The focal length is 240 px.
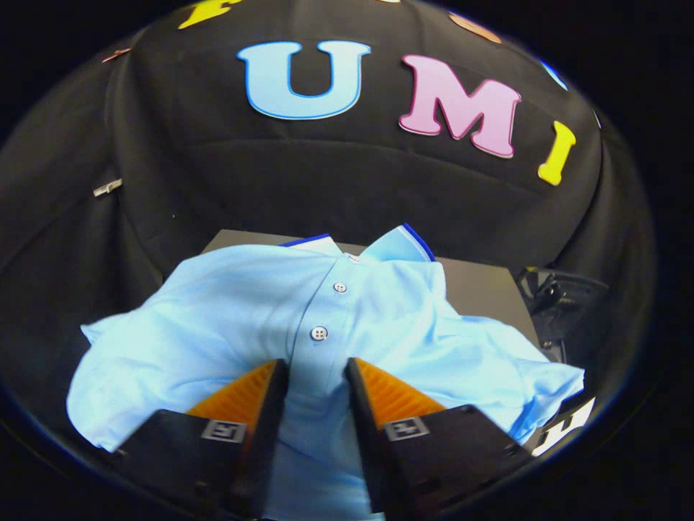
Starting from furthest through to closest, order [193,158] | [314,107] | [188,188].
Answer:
[188,188], [193,158], [314,107]

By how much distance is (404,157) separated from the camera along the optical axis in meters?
0.600

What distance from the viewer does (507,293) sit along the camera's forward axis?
0.799 ft

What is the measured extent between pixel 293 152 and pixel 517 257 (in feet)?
3.220

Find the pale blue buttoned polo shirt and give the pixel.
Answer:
[253,318]

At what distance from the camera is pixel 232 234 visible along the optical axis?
0.273 metres

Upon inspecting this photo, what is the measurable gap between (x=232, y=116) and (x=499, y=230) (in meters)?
0.978

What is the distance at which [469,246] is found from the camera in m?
0.813

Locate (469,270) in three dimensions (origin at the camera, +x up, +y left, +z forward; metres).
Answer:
(-0.013, -0.149, 0.260)

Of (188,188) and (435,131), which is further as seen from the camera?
(188,188)

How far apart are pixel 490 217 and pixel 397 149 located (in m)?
0.427

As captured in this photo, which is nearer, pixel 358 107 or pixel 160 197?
pixel 358 107

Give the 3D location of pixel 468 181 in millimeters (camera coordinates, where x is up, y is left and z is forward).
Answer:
(284, -386, 636)

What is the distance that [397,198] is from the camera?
0.694 metres

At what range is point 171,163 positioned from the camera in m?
0.557

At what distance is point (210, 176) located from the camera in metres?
0.617

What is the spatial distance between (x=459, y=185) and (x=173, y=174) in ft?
3.043

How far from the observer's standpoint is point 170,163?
557 millimetres
